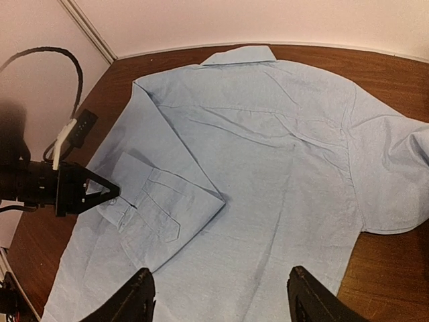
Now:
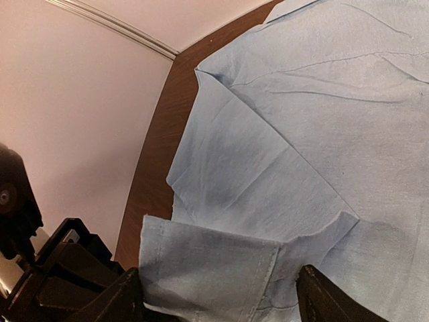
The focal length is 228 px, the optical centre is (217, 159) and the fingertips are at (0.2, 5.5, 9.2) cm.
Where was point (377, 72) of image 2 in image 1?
[269, 125]
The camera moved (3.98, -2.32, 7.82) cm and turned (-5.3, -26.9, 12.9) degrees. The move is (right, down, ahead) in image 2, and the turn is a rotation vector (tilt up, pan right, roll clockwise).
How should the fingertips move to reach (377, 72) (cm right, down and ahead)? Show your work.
Same point in image 1: (269, 125)
Lens distortion: too large to triangulate
Estimated depth: about 16.6 cm
Right of the camera: about 15.0 cm
Down from the camera: about -8.2 cm
Offset = (right, down, depth) - fingertips = (15.0, -8.2, 16.6) - (0.2, 5.5, 9.2) = (14.8, -13.7, 7.4) cm
Is that point where the fingertips would close? no
